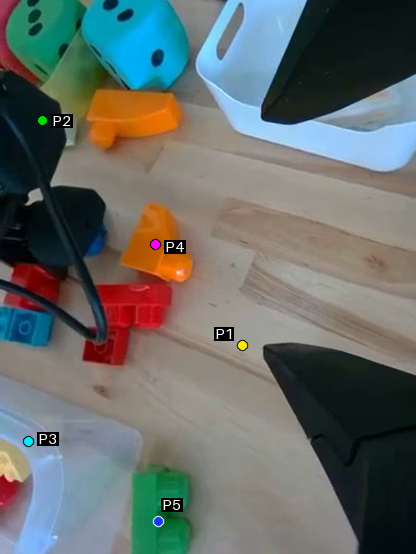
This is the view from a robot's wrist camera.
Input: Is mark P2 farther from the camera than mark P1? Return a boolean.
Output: False
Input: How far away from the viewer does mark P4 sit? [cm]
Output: 33.4
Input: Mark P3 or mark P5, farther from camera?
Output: mark P5
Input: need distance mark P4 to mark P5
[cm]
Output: 21.8
